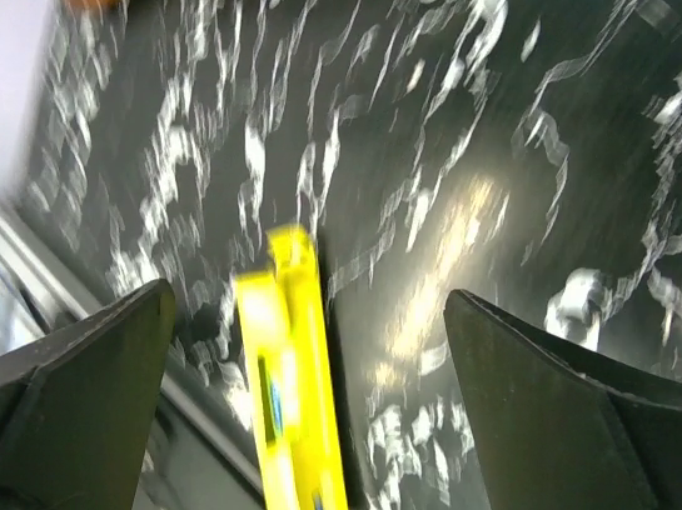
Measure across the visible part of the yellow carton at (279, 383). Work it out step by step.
Actual size ≈ 5.1 cm
Edge pixels: (248, 387), (330, 377)
Apparent size = sqrt((330 - 248)^2 + (387 - 377)^2) = 83 px
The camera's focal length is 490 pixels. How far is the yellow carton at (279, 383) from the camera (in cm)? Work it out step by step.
Depth = focal length * actual size / apparent size = 490 * 5.1 / 83 = 30.1 cm
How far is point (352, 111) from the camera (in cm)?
29.1
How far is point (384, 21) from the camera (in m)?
0.28
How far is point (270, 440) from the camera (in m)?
0.29
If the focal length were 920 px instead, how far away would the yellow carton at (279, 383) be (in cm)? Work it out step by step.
Depth = focal length * actual size / apparent size = 920 * 5.1 / 83 = 56.5 cm
